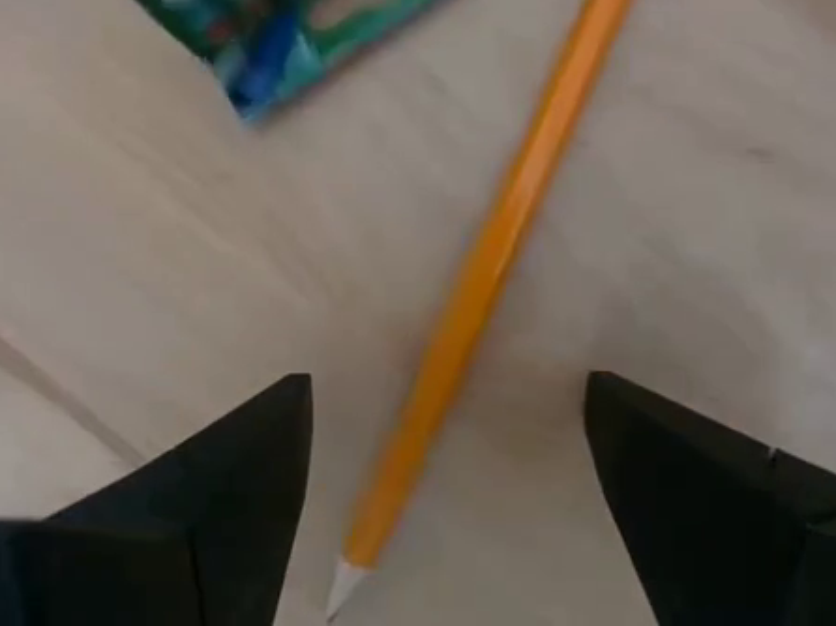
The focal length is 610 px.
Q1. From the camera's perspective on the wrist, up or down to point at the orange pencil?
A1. Up

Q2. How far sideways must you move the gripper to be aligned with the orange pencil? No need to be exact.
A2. Right: 3 cm

